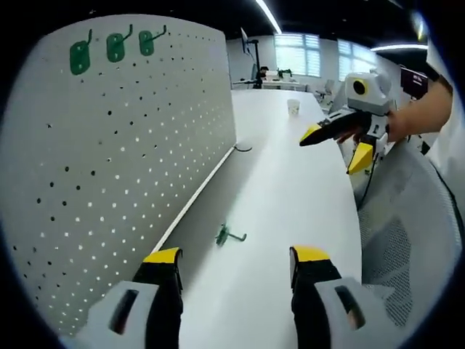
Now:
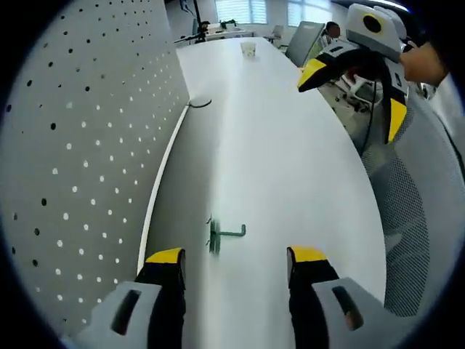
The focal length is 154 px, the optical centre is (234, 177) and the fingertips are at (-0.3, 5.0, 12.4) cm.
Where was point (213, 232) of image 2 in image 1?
[223, 231]
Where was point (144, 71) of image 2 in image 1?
[198, 108]
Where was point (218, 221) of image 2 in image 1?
[229, 225]
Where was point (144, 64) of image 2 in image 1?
[200, 102]
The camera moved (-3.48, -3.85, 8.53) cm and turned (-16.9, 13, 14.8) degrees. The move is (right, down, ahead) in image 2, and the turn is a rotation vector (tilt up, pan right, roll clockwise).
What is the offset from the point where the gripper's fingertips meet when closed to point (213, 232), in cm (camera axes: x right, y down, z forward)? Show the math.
Match in image 1: (223, 231)
Lens distortion: small
Corrected for the turn = (223, 231) rotated by (16.9, -13, -14.8) degrees = (197, 190)
Disparity in y = 190 - 232 = -42 px
Pixels from centre = 190 - 177 = 13 px
Depth = (focal length * move down - pixels from centre * move ahead) / disparity = (154 * (-3.85) - 13 * 8.53) / (-42) = (-592.9 - 110.89) / (-42) = -703.79 / (-42) = 16.8 cm
Right of the camera ~ -2.5 cm
Down from the camera ~ 6.4 cm
Offset = (right, down, depth) - fingertips = (-2.5, 6.4, 16.8) - (-0.3, 5.0, 12.4) = (-2.2, 1.4, 4.4) cm
Between the fingers? no
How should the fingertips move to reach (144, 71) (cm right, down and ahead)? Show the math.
Match in image 1: (198, 108)
Lens distortion: too large to triangulate
Depth ~ 15.5 cm
Right of the camera ~ -13.2 cm
Down from the camera ~ -15.4 cm
Offset = (right, down, depth) - fingertips = (-13.2, -15.4, 15.5) - (-0.3, 5.0, 12.4) = (-12.9, -20.4, 3.1) cm
Between the fingers? no
